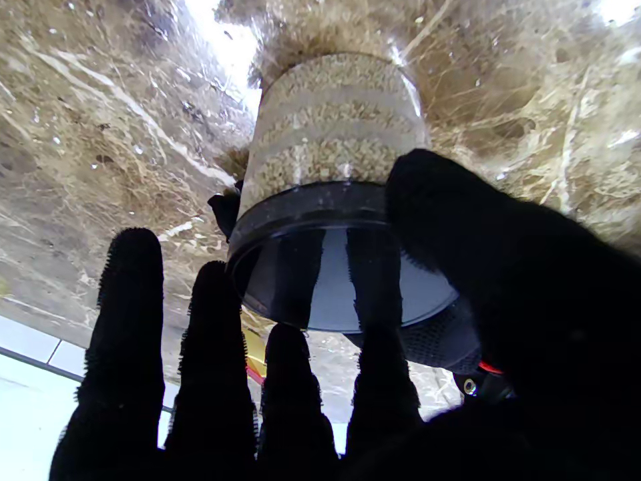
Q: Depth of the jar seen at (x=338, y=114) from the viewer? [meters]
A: 0.138 m.
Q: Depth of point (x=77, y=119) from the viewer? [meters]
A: 0.187 m.
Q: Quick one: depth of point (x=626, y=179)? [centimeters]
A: 21.9 cm.
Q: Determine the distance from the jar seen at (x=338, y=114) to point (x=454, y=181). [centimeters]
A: 7.3 cm.
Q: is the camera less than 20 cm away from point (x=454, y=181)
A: Yep.
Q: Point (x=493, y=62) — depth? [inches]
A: 6.4 in.
